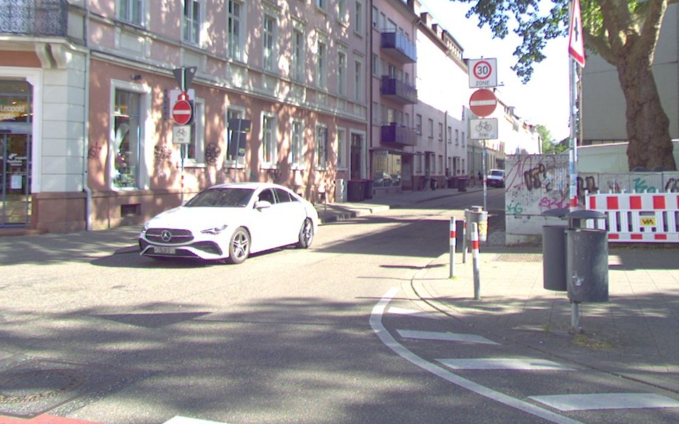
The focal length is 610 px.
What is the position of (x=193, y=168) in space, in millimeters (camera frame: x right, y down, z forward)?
(-4450, -1307, 18740)

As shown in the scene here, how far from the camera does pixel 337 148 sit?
99.8 ft

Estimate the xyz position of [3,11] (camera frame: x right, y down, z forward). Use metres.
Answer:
(-7.73, -4.48, 13.87)

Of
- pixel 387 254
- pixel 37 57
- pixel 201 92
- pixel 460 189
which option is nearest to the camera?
pixel 387 254

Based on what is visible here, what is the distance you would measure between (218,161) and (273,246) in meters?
8.63

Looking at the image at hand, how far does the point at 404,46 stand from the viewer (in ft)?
123

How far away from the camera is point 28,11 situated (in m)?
13.4

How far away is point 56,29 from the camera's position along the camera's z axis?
13.9 metres

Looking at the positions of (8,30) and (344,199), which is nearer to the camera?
(8,30)

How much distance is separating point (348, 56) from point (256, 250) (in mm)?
21480

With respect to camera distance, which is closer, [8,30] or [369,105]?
[8,30]

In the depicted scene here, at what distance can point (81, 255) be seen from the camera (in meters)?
12.3

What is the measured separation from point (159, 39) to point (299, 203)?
23.5 feet

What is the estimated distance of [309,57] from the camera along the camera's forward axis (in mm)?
26554

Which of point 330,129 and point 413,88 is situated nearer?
point 330,129

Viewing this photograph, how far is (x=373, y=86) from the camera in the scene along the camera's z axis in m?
35.0

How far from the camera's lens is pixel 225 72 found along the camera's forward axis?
66.6 ft

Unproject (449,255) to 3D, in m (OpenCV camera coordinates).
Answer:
(2.05, 0.77, 11.49)

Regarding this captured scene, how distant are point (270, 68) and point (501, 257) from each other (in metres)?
15.3

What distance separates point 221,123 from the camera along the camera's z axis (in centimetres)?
2020

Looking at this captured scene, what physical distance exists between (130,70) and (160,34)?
1.71 metres

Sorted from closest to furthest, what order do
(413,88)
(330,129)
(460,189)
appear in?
(330,129), (413,88), (460,189)

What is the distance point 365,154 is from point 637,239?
23.0 metres
